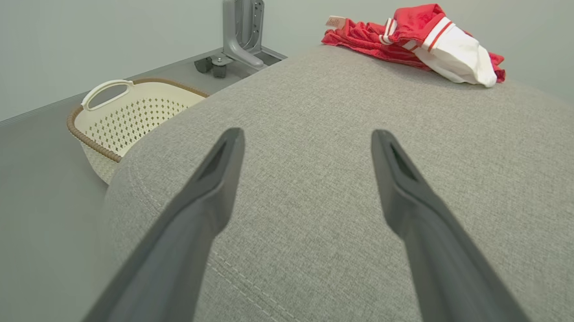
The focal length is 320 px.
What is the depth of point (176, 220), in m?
0.072
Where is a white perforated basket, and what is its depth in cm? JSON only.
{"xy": [109, 125], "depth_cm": 65.9}
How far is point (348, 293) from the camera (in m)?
0.196
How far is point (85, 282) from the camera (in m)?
0.451
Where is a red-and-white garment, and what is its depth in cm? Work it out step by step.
Pixel: (420, 41)
Edges: (411, 65), (429, 4)
Apparent span = sqrt((429 - 411)^2 + (65 - 4)^2) = 64 px
Physical span ≈ 8.1 cm
Distance = focal length * physical span / apparent span = 320 * 8.1 / 64 = 40.5 cm
